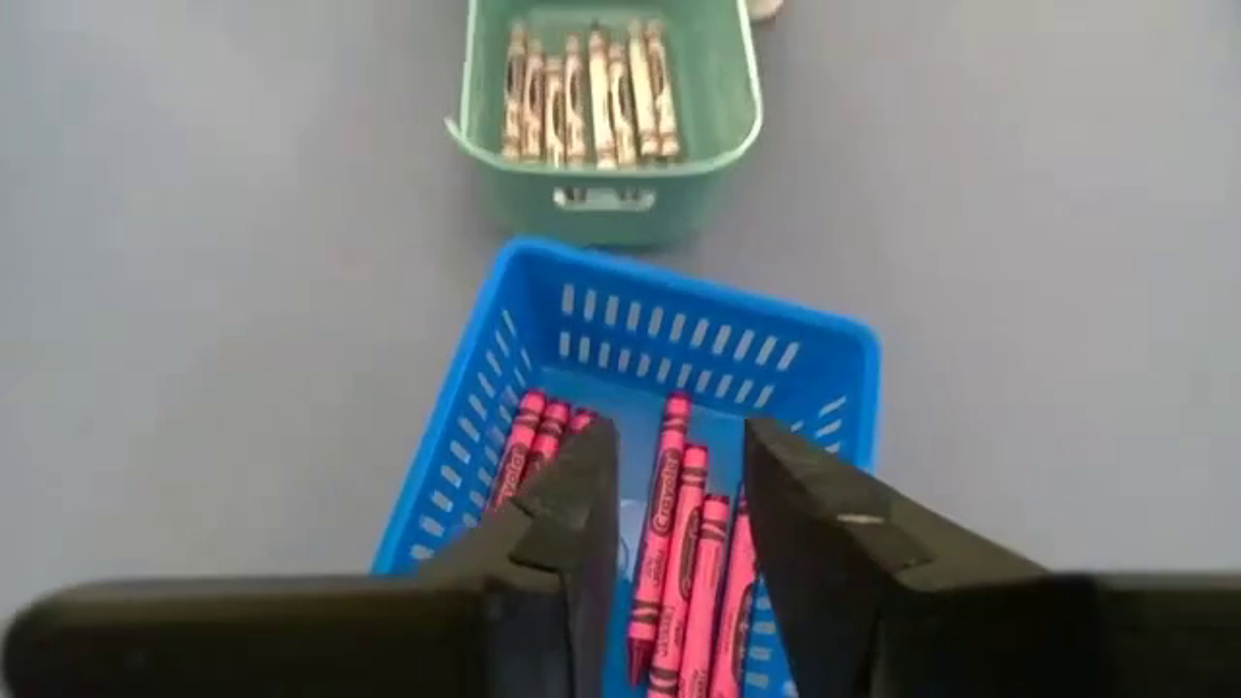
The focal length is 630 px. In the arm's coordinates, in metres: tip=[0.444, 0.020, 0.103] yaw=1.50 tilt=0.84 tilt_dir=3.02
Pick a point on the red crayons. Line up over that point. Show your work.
Red crayons: at (677, 534)
Going straight down, the gripper lands at: (632, 552)
Error right in the picture ≈ 0.015 m
Error up in the picture ≈ 0.005 m
Picture right, in the arm's axes = (cos(yaw), sin(yaw)) = (cos(1.50), sin(1.50)) = (0.071, 0.997)
Picture up, in the arm's axes = (-sin(yaw), cos(yaw)) = (-0.997, 0.071)
Move = error right * picture right + error up * picture up = 0.015 * (0.071, 0.997) + 0.005 * (-0.997, 0.071) = (-0.004, 0.015) m
Goal = tip + move = (0.444, 0.020) + (-0.004, 0.015) = (0.440, 0.035) m
Distance to move = sqrt((-0.004)^2 + 0.015^2) = 0.016 m
Lined up already (within 0.02 m)? 0.016 < 0.02, so yes
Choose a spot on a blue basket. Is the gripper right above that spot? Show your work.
Blue basket: at (668, 334)
Going straight down, the gripper lands at: (632, 552)
Error right in the picture ≈ 0.010 m
Error up in the picture ≈ 0.060 m
Picture right, in the arm's axes = (cos(yaw), sin(yaw)) = (cos(1.50), sin(1.50)) = (0.071, 0.997)
Picture up, in the arm's axes = (-sin(yaw), cos(yaw)) = (-0.997, 0.071)
Move = error right * picture right + error up * picture up = 0.010 * (0.071, 0.997) + 0.060 * (-0.997, 0.071) = (-0.059, 0.014) m
Goal = tip + move = (0.444, 0.020) + (-0.059, 0.014) = (0.385, 0.034) m
Distance to move = sqrt((-0.059)^2 + 0.014^2) = 0.061 m
Lined up (within 0.02 m)? 0.061 >= 0.02, so no
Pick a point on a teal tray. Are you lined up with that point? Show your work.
Teal tray: at (604, 194)
Going straight down, the gripper lands at: (632, 552)
Error right in the picture ≈ -0.012 m
Error up in the picture ≈ 0.107 m
Picture right, in the arm's axes = (cos(yaw), sin(yaw)) = (cos(1.50), sin(1.50)) = (0.071, 0.997)
Picture up, in the arm's axes = (-sin(yaw), cos(yaw)) = (-0.997, 0.071)
Move = error right * picture right + error up * picture up = -0.012 * (0.071, 0.997) + 0.107 * (-0.997, 0.071) = (-0.108, -0.004) m
Goal = tip + move = (0.444, 0.020) + (-0.108, -0.004) = (0.336, 0.016) m
Distance to move = sqrt((-0.108)^2 + (-0.004)^2) = 0.108 m
Lined up (within 0.02 m)? 0.108 >= 0.02, so no
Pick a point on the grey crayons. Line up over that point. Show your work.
Grey crayons: at (588, 88)
Going straight down, the gripper lands at: (632, 552)
Error right in the picture ≈ -0.019 m
Error up in the picture ≈ 0.194 m
Picture right, in the arm's axes = (cos(yaw), sin(yaw)) = (cos(1.50), sin(1.50)) = (0.071, 0.997)
Picture up, in the arm's axes = (-sin(yaw), cos(yaw)) = (-0.997, 0.071)
Move = error right * picture right + error up * picture up = -0.019 * (0.071, 0.997) + 0.194 * (-0.997, 0.071) = (-0.195, -0.005) m
Goal = tip + move = (0.444, 0.020) + (-0.195, -0.005) = (0.249, 0.015) m
Distance to move = sqrt((-0.195)^2 + (-0.005)^2) = 0.195 m
Lined up already (within 0.02 m)? 0.195 >= 0.02, so no
